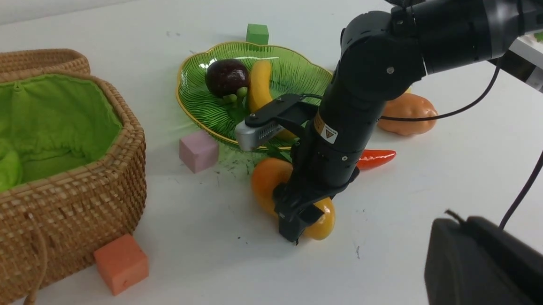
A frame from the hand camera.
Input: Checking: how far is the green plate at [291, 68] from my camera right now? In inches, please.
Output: Roughly 26.7 in from the viewpoint.
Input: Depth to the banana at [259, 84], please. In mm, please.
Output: Close to 604 mm.
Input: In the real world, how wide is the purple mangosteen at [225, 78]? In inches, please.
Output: Somewhere near 2.4 in.
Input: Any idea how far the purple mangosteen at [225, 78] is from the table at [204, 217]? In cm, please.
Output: roughly 20.1 cm
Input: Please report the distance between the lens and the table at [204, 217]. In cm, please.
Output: About 48.3 cm from the camera.
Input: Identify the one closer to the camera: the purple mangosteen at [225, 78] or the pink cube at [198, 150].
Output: Closer: the pink cube
